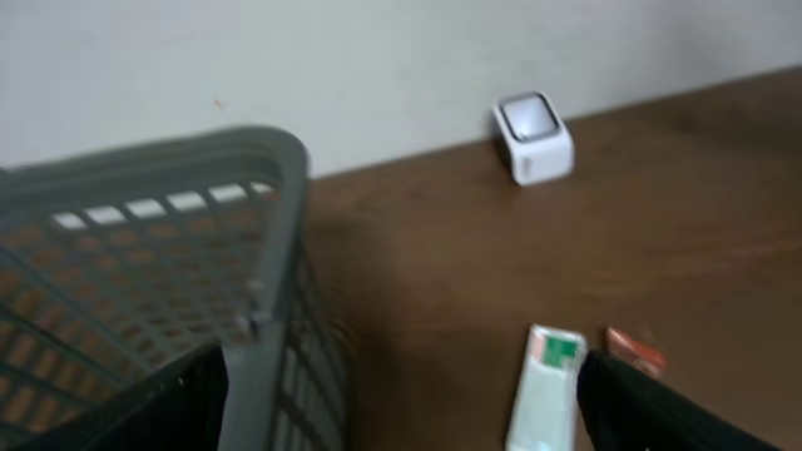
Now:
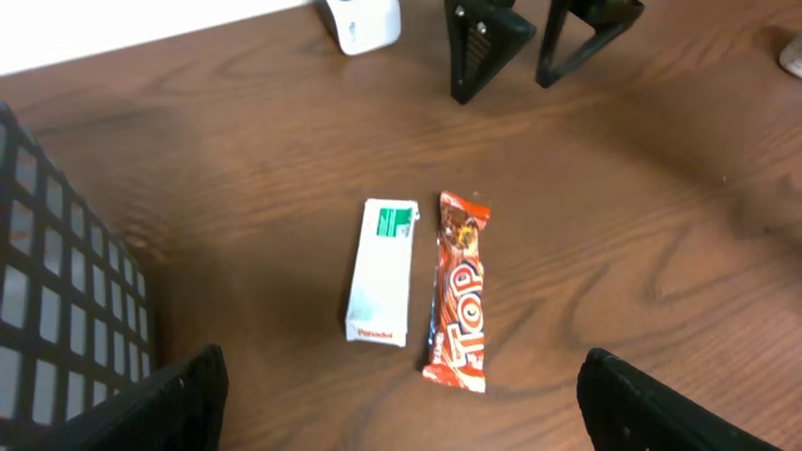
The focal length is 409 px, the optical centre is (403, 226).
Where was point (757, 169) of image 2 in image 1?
out of view
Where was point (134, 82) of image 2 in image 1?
[347, 199]
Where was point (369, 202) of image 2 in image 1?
[534, 327]
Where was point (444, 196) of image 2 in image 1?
[610, 331]
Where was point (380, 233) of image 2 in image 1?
[544, 361]
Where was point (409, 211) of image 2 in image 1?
[574, 343]
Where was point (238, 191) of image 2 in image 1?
[418, 301]
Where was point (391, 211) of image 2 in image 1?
[556, 340]
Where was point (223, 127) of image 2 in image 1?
[410, 242]
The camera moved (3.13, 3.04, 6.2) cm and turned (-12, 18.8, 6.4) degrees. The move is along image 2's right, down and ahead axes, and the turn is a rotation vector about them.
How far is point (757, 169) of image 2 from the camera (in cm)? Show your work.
In image 1: out of view, so can't triangulate
Depth ~ 48.3 cm
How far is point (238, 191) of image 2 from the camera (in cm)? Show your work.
In image 1: (418, 301)
Lens distortion: small
With the camera's turn undone = (418, 301) rotated by (12, -18.8, -6.4) degrees = (285, 221)
Disparity in x = 285 - 238 = 47 px
Pixels from centre = 285 - 403 = -118 px
Depth = (focal length * move right - pixels from centre * move ahead) / disparity = (409 * 3.13 - (-118) * 6.2) / 47 = (1280.17 - (-731.6)) / 47 = 2011.77 / 47 = 42.8 cm
